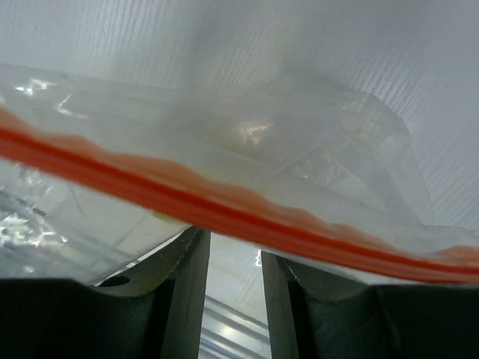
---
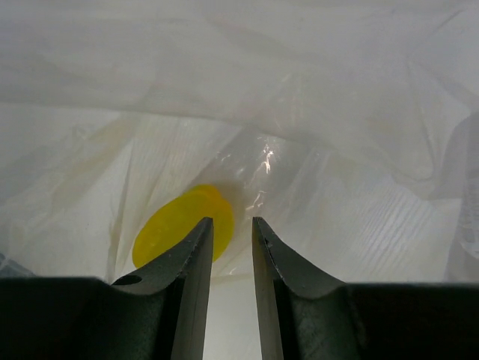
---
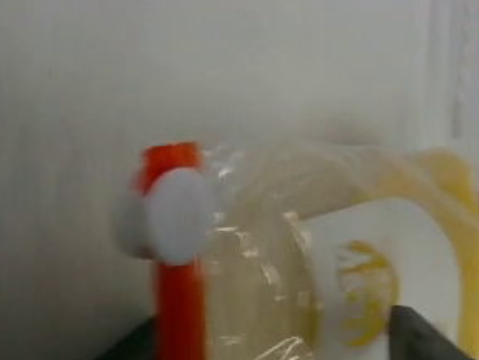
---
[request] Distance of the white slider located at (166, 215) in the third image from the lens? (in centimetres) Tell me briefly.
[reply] Close to 10.9 cm.
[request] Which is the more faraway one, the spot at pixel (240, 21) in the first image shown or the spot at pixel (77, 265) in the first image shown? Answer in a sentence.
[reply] It would be the spot at pixel (77, 265) in the first image shown.
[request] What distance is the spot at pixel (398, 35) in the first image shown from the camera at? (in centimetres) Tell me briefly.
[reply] 18.5 cm.
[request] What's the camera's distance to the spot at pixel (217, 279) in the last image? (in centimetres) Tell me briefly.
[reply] Roughly 13.4 cm from the viewpoint.
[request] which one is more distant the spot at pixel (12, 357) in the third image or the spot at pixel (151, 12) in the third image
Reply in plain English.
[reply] The spot at pixel (151, 12) in the third image, I'd say.
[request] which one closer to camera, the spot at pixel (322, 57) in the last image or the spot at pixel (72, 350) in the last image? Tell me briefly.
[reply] The spot at pixel (72, 350) in the last image.
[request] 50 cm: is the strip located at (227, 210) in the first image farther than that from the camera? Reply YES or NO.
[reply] NO
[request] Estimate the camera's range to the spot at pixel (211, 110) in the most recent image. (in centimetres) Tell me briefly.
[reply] Roughly 16.3 cm from the viewpoint.
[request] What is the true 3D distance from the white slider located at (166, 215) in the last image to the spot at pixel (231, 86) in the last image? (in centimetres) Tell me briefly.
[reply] Around 6.9 cm.
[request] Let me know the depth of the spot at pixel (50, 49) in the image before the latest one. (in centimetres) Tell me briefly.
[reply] 26.7 cm.
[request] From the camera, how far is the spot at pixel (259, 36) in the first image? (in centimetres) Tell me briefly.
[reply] Depth: 20.0 cm.
